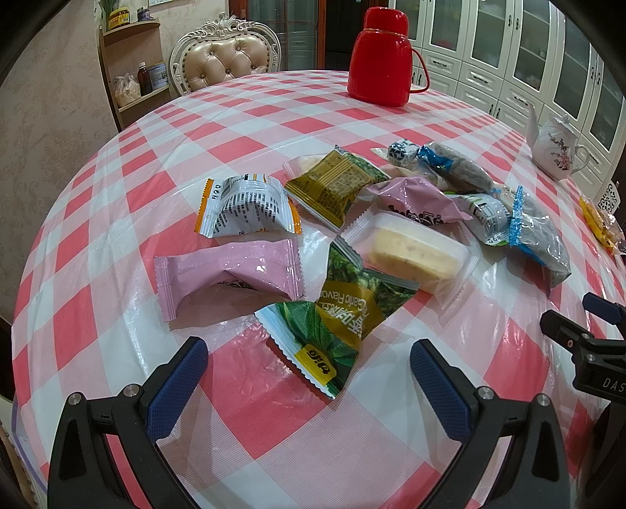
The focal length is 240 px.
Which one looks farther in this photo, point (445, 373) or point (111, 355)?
point (111, 355)

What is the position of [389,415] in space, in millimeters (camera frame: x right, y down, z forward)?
(39, 71, 96)

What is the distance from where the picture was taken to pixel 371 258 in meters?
0.137

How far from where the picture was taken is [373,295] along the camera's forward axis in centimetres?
9.6

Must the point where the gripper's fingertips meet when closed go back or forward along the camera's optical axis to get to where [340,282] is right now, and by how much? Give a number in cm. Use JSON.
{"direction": "back", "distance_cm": 2.8}

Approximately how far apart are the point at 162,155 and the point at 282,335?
0.302m

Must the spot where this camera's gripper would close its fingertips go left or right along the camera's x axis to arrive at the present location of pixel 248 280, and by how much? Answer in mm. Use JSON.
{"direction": "left", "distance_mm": 30}

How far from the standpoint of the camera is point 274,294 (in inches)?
5.31

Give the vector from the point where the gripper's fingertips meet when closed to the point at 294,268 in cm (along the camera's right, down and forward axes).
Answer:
(-0.8, -3.5, 0.2)

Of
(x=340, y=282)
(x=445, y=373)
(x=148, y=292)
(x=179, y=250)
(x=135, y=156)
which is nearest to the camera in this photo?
(x=445, y=373)

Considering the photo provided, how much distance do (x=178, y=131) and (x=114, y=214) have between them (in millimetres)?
212

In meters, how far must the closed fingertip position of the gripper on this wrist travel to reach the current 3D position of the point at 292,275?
0.032

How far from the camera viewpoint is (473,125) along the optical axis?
0.409 metres

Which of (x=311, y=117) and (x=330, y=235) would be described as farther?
(x=311, y=117)

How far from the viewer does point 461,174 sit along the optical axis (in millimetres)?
175

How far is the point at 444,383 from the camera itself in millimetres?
73

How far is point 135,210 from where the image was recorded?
0.609 ft

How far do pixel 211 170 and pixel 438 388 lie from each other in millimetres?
255

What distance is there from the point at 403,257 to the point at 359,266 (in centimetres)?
4.2

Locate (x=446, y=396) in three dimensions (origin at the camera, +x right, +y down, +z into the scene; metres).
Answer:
(0.051, 0.048, 0.070)

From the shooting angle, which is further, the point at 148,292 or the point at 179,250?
the point at 179,250

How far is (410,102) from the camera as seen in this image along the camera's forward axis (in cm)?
44.4

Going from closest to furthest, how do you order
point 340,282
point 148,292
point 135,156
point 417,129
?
point 340,282 → point 148,292 → point 135,156 → point 417,129

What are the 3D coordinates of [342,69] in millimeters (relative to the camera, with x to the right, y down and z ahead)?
(302, -1814, 1634)

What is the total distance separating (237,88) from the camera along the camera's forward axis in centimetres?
49.1

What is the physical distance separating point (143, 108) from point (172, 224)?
98.5 centimetres

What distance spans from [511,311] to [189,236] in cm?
24.4
